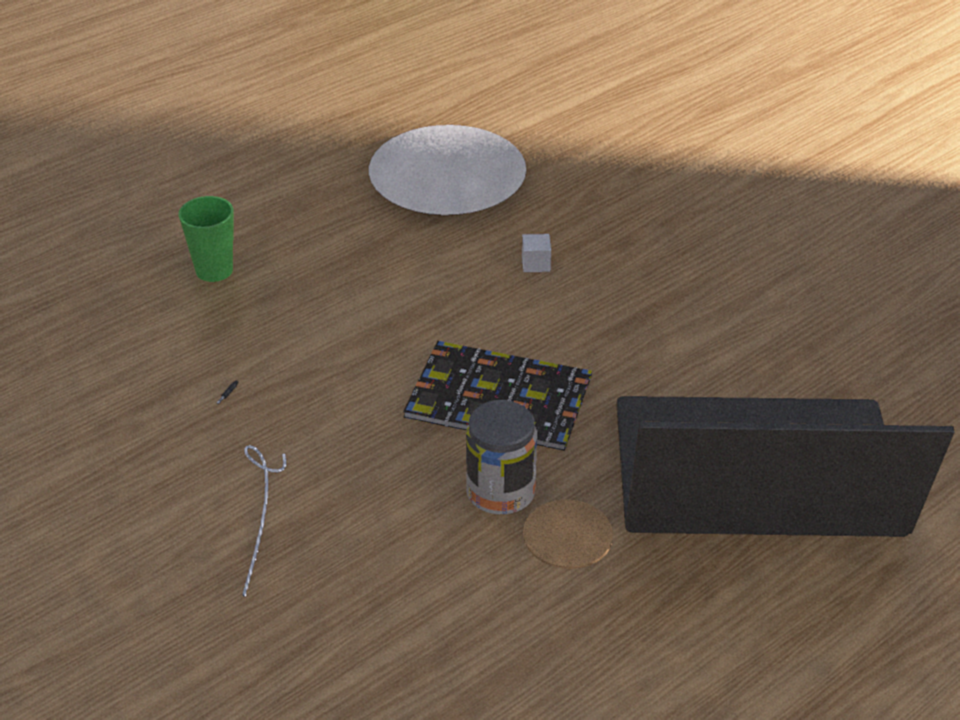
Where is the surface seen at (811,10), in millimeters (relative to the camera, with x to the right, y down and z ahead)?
(561, -591, 2568)

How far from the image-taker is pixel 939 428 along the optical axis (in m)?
1.521

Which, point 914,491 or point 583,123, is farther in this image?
point 583,123

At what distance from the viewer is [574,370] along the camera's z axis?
187.0 cm

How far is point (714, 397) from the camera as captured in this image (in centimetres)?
183.1

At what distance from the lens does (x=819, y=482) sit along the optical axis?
1.595m

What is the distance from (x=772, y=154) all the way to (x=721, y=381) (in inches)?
20.32

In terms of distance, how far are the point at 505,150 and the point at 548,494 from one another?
2.227ft

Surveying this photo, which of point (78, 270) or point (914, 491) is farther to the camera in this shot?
point (78, 270)

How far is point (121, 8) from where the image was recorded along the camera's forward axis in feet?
8.438

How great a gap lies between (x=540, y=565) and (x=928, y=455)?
0.423 m

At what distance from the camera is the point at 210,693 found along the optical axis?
1.522 metres

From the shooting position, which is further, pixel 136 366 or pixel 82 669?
pixel 136 366

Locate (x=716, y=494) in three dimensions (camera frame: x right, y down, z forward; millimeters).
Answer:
(252, 143, 1617)

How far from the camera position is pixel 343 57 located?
8.043 feet

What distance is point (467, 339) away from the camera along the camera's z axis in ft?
6.329

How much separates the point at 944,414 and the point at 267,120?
109.5cm
